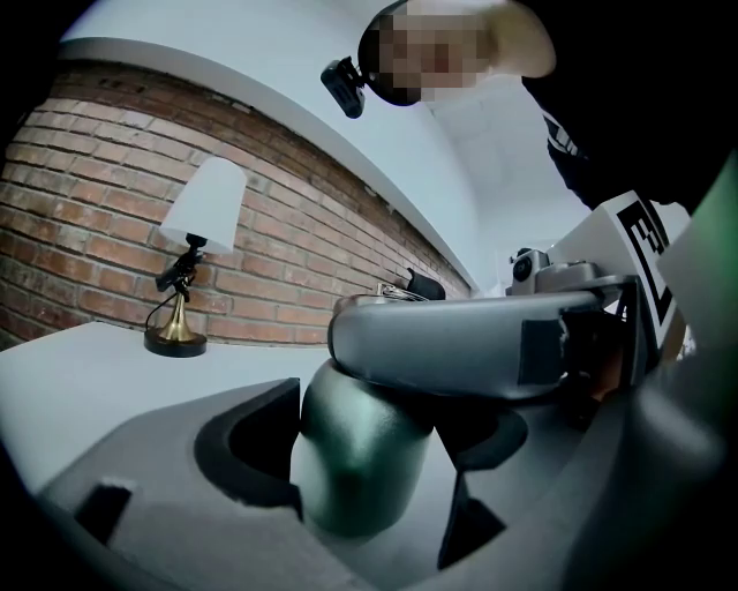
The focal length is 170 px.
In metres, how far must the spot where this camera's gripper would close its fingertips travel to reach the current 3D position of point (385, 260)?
0.768

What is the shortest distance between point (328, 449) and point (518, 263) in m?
0.166

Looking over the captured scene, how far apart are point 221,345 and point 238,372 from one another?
137 millimetres

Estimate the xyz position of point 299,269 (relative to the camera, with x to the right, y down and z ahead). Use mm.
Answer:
(-226, -79, 518)

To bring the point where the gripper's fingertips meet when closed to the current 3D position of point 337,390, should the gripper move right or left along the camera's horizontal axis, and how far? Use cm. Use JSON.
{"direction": "left", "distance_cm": 2.4}

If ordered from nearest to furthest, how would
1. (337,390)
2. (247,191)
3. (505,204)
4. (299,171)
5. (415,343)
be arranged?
(415,343) → (337,390) → (247,191) → (299,171) → (505,204)

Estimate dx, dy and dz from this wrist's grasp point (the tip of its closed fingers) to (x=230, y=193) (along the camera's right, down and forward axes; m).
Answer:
(-0.289, -0.255, 0.150)

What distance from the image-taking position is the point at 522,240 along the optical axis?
2125 millimetres

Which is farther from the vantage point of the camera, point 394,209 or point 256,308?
point 394,209

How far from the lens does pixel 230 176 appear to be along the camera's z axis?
249 mm

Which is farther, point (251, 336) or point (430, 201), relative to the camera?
point (430, 201)

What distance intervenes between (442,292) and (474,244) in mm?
1371

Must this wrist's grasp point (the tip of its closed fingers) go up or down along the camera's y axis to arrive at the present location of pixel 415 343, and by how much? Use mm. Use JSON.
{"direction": "up", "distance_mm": 40}

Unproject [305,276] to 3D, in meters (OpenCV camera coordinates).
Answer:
(-0.212, -0.058, 0.533)

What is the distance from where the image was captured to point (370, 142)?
0.549 m

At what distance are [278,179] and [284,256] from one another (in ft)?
0.824

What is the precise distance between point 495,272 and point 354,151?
269.1cm

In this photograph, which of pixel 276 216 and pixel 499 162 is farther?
pixel 499 162

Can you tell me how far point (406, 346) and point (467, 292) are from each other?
8.212ft

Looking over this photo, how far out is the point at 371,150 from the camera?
554 millimetres

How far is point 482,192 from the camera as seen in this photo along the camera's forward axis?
2393mm

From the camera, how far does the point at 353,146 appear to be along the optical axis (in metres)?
0.489

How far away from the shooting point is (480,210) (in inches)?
95.51

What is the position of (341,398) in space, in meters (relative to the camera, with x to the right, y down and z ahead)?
(-0.014, 0.049, 0.074)

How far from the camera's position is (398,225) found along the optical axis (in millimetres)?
929

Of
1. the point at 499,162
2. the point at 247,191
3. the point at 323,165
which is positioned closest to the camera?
the point at 247,191

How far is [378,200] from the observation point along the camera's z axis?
80.0 cm
